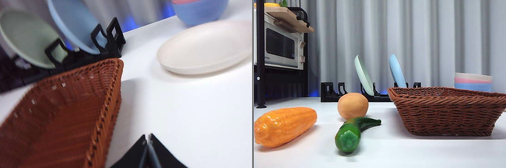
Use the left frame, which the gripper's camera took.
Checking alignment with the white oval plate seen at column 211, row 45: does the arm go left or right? right
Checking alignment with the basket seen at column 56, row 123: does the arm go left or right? left
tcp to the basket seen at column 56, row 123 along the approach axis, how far 24.6 cm
